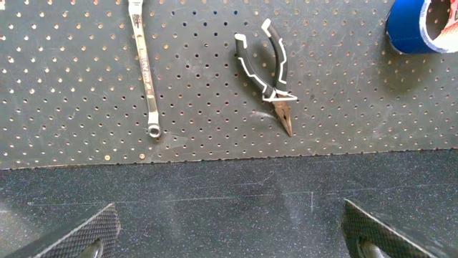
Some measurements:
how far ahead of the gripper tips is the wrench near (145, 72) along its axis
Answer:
0.224 meters
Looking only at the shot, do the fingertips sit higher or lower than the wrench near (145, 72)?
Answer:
lower
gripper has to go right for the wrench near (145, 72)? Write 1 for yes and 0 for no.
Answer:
0
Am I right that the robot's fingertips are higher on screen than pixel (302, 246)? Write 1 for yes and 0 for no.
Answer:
1
